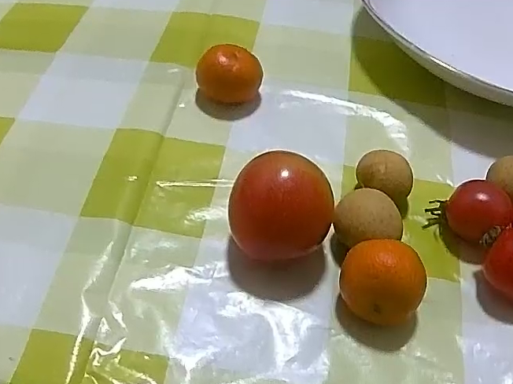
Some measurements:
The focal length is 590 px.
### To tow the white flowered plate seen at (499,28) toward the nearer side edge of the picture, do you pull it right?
yes

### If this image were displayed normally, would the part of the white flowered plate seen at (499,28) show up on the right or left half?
right

